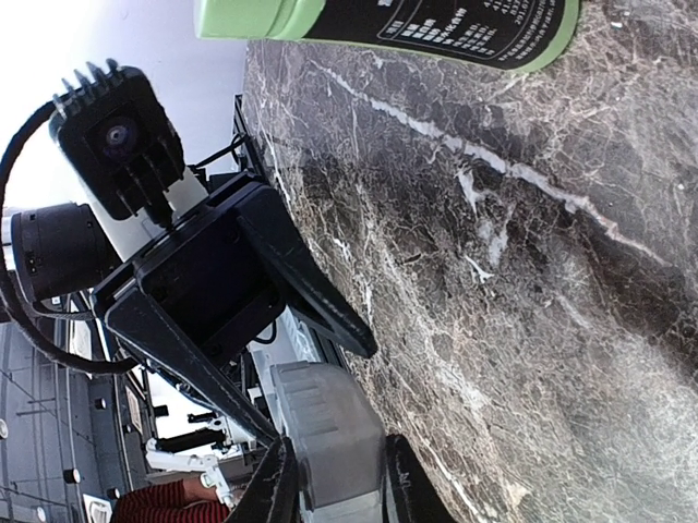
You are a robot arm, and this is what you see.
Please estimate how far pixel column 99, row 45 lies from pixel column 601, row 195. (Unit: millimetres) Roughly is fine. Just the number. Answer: 619
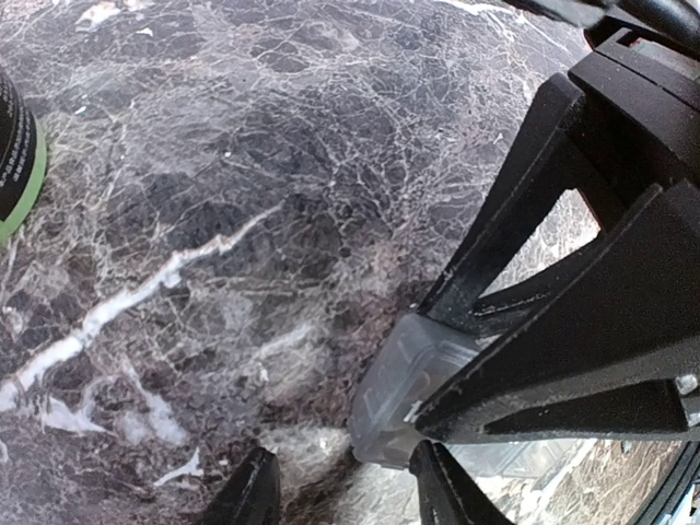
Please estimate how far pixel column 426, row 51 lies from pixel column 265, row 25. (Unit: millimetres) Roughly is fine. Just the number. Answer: 67
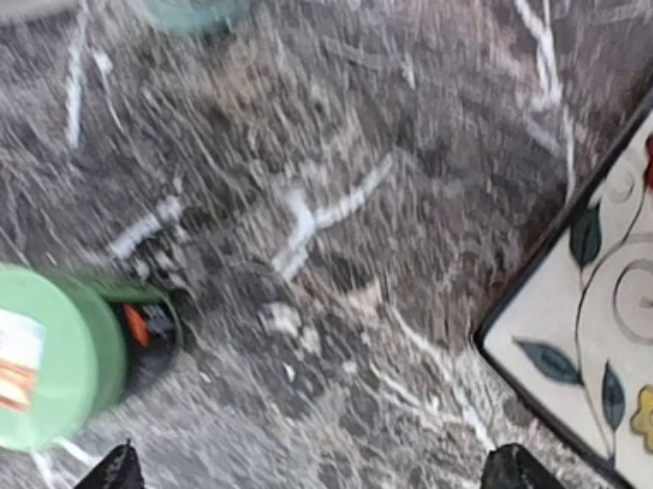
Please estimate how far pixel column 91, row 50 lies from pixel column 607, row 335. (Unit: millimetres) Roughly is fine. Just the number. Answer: 269
